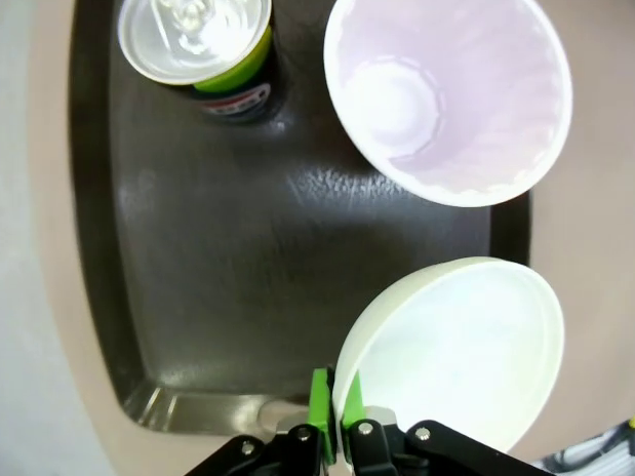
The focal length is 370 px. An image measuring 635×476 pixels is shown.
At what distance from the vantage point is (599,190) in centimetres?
26.2

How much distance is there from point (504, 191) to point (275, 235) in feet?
0.450

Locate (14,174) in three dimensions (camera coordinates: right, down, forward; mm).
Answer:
(-209, -45, 195)

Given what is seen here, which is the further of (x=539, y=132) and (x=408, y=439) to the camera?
(x=539, y=132)

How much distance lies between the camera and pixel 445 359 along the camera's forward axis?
0.517 feet

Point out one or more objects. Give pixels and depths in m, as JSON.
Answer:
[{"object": "can", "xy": [199, 40], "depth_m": 0.092}, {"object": "cup", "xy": [446, 91], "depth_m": 0.203}]

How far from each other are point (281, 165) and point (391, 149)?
66 millimetres

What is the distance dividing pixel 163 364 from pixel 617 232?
40.9 cm

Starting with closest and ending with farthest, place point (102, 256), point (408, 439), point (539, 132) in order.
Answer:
point (408, 439) < point (539, 132) < point (102, 256)

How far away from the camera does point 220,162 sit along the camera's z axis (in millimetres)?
210

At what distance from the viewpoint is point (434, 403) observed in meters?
0.158

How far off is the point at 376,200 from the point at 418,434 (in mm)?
155

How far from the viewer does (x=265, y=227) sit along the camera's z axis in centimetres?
22.0

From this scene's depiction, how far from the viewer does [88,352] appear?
0.225 m

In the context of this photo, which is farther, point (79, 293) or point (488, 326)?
point (79, 293)

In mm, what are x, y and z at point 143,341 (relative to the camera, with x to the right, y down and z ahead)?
(-118, 69, 226)

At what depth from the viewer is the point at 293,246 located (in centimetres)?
22.5

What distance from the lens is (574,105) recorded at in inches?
9.58
